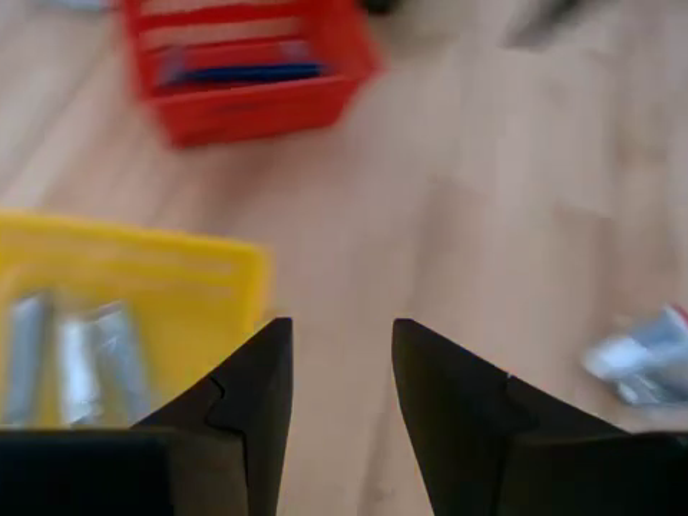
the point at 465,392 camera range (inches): 2.8
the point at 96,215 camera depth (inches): 10.5
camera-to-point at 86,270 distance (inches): 9.0
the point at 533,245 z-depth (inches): 13.0
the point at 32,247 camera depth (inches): 8.4
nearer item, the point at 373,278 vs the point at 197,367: point at 197,367
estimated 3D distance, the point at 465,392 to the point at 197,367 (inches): 7.8
